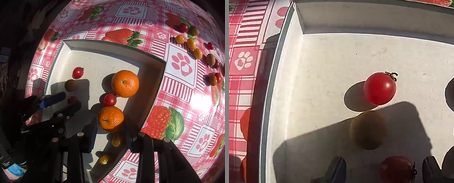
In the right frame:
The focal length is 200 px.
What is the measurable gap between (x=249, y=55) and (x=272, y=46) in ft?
0.08

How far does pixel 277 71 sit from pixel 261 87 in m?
0.04

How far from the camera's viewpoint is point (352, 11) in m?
0.14

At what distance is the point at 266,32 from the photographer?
17.7 centimetres

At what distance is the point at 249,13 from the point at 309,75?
106 millimetres

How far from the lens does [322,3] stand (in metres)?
0.14

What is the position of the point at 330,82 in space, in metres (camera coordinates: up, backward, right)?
(0.007, -0.153, -0.009)

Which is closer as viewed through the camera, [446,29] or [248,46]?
[446,29]

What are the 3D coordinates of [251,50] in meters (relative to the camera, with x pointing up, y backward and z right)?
(0.040, -0.174, -0.088)

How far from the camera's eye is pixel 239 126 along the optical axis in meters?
0.16

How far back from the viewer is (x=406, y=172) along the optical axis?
0.364 ft

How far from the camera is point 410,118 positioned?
0.14 meters

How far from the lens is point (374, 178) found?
5.12 inches

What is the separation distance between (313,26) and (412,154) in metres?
0.13

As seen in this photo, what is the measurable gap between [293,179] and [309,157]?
0.02 metres

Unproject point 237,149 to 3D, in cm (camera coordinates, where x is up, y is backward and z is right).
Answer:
(-4.6, -15.2, -9.3)

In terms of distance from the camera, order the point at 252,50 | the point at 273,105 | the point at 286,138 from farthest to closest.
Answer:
the point at 252,50 → the point at 286,138 → the point at 273,105

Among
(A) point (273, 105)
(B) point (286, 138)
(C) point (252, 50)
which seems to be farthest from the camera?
(C) point (252, 50)

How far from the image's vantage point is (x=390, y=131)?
13.7cm

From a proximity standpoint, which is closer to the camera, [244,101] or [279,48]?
[279,48]

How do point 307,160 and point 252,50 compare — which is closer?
point 307,160

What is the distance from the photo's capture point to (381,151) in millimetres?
134

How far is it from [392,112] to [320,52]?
7.6 cm
